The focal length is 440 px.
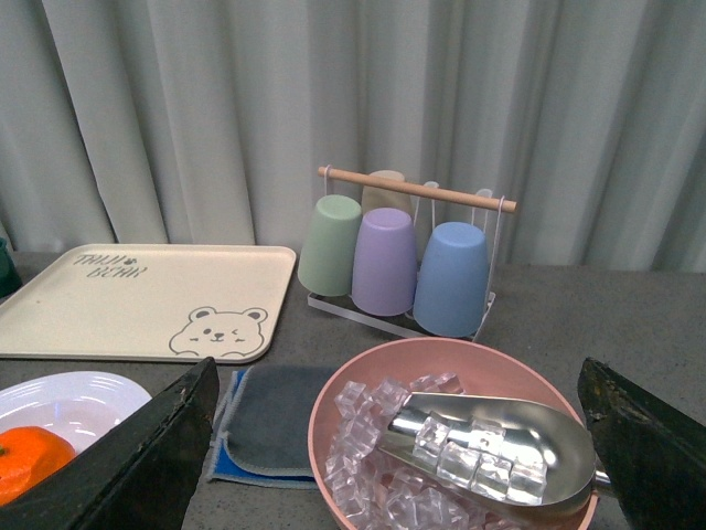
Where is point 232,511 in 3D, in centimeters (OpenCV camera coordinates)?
(-10.1, 20.1, 36.2)

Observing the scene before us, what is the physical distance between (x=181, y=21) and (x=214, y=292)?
13.94 inches

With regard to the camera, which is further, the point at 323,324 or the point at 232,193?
the point at 232,193

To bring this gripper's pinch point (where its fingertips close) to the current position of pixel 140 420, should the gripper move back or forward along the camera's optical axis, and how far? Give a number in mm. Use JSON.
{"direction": "back", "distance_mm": 23}

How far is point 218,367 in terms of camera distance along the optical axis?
51.3cm

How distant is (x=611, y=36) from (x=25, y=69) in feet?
2.505

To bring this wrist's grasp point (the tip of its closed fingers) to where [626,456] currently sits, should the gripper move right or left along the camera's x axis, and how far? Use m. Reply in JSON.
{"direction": "right", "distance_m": 0.045}

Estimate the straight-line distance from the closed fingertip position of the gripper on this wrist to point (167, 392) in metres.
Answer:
0.047

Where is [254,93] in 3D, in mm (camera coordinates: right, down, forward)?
(-139, -248, 613)

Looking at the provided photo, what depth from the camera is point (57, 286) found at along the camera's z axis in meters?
0.657

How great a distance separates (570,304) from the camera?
0.620m

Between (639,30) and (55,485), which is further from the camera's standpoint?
(639,30)

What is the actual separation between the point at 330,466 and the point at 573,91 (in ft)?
1.909

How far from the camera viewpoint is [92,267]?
70.4 centimetres

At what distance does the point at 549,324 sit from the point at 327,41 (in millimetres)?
468

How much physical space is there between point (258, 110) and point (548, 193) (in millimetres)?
458

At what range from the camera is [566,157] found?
64.7cm

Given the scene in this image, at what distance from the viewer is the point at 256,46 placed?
576mm

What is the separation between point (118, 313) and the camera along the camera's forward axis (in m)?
0.600

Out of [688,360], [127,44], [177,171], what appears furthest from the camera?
[177,171]

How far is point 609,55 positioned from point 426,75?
23.4 cm

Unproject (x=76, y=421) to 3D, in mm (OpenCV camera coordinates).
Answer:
(-274, 150, 431)

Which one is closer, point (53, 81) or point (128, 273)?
point (53, 81)

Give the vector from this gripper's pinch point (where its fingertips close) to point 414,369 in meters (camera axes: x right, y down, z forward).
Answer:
(0.048, 0.068, 0.301)

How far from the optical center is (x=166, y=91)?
0.582 metres

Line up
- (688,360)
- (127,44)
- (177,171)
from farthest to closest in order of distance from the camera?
(177,171) → (127,44) → (688,360)

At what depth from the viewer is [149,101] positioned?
0.626m
